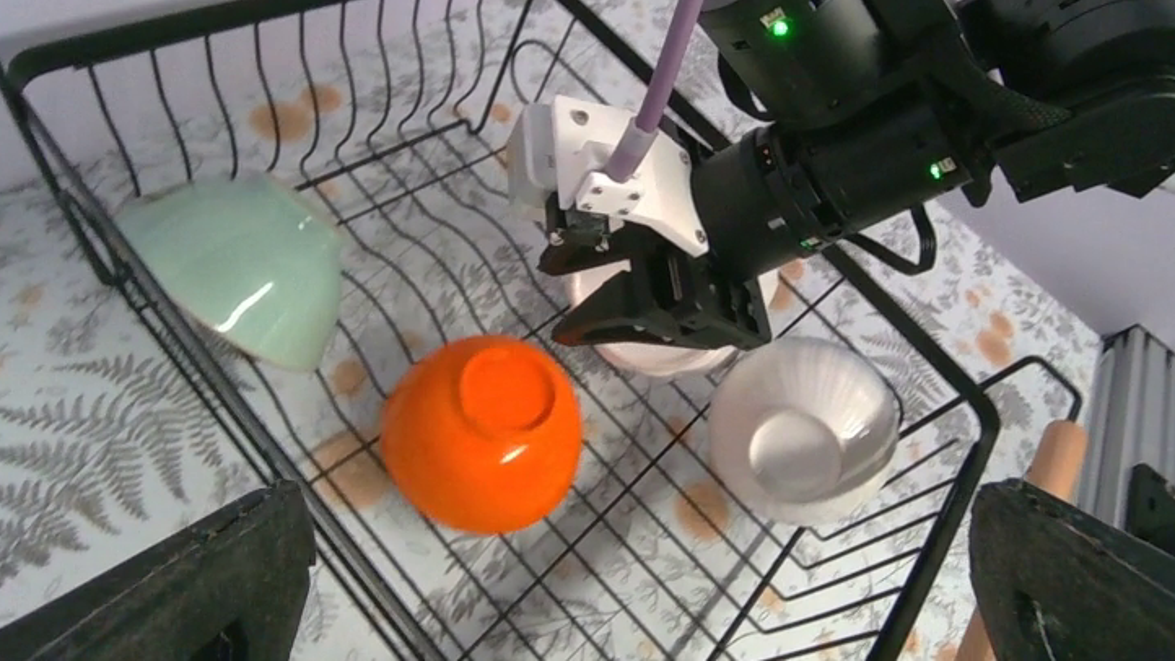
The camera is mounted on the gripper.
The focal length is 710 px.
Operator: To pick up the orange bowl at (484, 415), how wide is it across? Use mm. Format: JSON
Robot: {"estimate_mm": 105}
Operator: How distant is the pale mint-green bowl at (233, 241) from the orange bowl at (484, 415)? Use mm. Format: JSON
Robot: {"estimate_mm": 145}
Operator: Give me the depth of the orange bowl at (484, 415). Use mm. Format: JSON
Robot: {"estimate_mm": 360}
